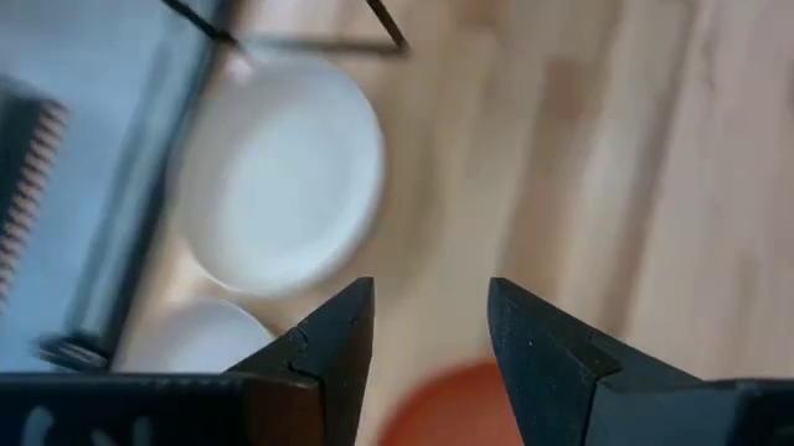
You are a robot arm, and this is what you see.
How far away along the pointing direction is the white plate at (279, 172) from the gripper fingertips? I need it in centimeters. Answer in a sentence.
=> The forward distance from the fingertips along the gripper's pointing direction to the white plate at (279, 172) is 25.6 cm.
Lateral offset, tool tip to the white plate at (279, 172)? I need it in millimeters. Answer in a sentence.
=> The off-center distance of the white plate at (279, 172) from the gripper centerline is 118 mm to the left.
